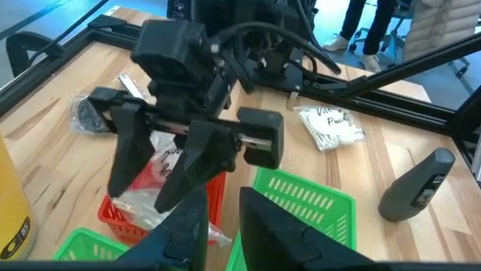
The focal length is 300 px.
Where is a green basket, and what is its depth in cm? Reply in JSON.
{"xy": [314, 202], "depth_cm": 35.3}
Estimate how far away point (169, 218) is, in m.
0.078
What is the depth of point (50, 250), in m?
0.303
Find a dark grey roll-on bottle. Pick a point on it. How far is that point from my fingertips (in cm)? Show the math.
Where the fingertips would meet: pixel (228, 200), depth: about 11.0 cm
Dark grey roll-on bottle: pixel (408, 195), depth: about 35.6 cm
Ahead = object depth - fingertip depth = 35.6 - 11.0 = 24.6 cm
Right of the fingertips: about 24.0 cm
Down from the fingertips: about 3.8 cm
Distance = sqrt(ahead^2 + right^2 + down^2) = sqrt(24.6^2 + 24.0^2 + 3.8^2) = 34.6 cm
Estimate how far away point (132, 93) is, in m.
0.493
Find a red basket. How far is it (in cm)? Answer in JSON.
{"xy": [129, 233], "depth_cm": 28.3}
